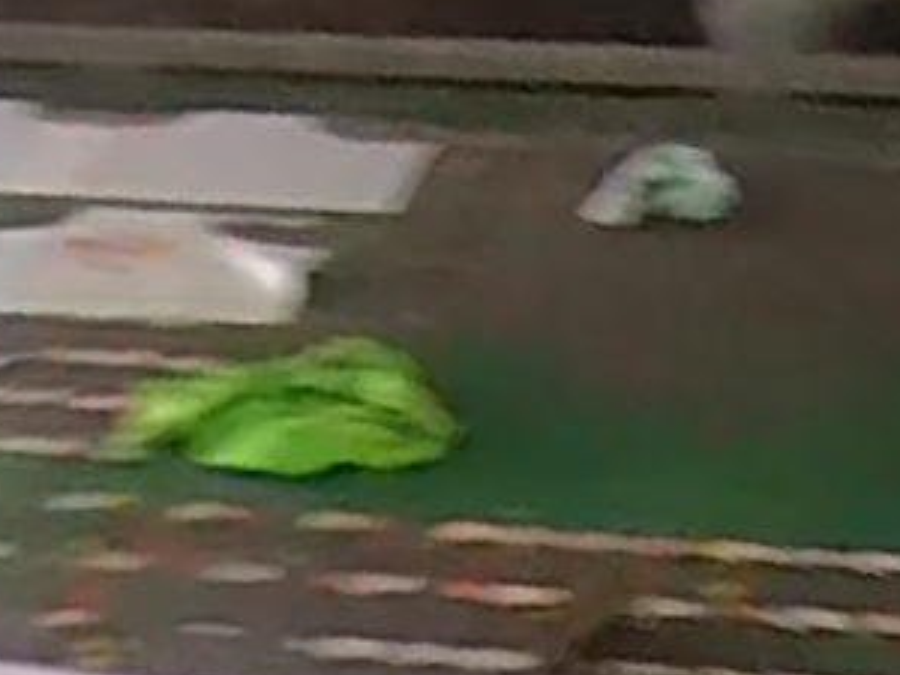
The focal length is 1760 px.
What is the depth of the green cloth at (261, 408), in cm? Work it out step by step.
Endpoints: (103, 448), (459, 422)
Real span ≈ 22.0 cm
Span in the image = √((459 − 103)² + (448 − 422)²) = 357 px
Depth = focal length × real span ÷ span in the image = 1760 × 22.0 ÷ 357 = 108.5 cm
